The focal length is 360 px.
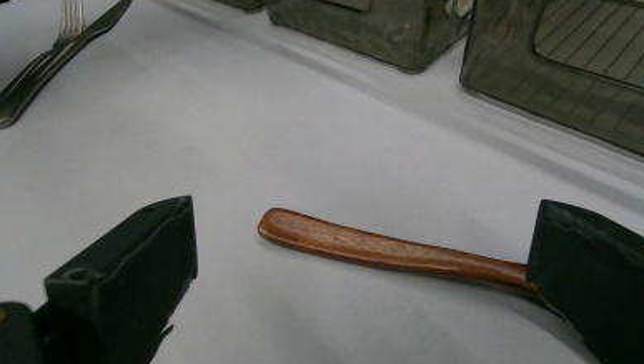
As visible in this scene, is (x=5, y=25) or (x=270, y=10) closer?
(x=270, y=10)

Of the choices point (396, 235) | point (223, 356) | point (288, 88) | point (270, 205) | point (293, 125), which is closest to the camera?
point (223, 356)

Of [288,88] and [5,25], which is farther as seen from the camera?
[5,25]

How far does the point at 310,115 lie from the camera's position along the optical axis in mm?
214

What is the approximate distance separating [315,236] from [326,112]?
8.9cm

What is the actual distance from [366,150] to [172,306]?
13.3 cm

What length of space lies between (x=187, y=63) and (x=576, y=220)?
274mm

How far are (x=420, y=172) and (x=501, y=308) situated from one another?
2.76 inches

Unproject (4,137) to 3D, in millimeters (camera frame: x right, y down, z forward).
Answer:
(-216, -31, 246)

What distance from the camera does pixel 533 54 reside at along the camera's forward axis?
16.7 centimetres

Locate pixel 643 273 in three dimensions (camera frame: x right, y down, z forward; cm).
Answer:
(5.5, 1.6, 6.2)

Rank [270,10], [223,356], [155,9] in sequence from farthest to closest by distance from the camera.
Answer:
[155,9], [270,10], [223,356]

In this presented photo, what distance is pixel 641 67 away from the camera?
0.198m

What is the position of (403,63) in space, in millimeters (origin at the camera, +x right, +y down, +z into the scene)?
(51, -74, 225)

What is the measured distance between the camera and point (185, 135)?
218 mm

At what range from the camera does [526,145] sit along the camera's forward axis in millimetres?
176

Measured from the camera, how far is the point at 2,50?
34.1cm

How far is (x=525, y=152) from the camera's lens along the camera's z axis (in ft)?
0.567

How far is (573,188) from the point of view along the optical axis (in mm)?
155

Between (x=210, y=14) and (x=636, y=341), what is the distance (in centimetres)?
36.4

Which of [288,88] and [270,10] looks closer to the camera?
[288,88]

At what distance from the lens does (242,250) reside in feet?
0.520
